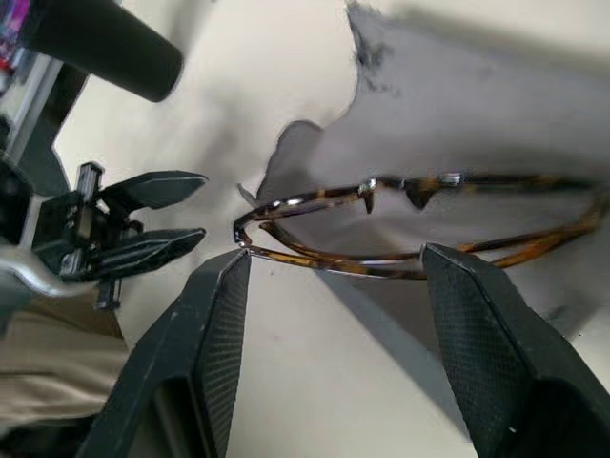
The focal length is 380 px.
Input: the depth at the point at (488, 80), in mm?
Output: 149
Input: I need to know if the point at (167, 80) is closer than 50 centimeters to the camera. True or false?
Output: True.
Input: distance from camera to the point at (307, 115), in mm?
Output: 228
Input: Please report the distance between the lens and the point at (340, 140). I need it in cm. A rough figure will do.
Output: 20
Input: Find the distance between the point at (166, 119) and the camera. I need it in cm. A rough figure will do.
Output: 36
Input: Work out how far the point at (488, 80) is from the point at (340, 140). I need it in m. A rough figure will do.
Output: 0.08
